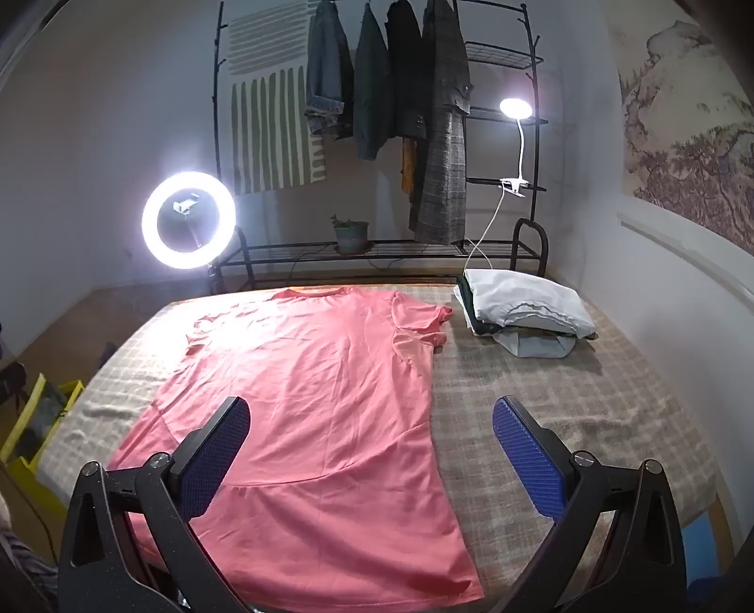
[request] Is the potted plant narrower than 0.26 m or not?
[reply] Yes.
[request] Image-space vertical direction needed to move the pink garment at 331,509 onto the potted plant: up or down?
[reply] Up.
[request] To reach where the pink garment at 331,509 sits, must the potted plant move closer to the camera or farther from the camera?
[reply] Closer.
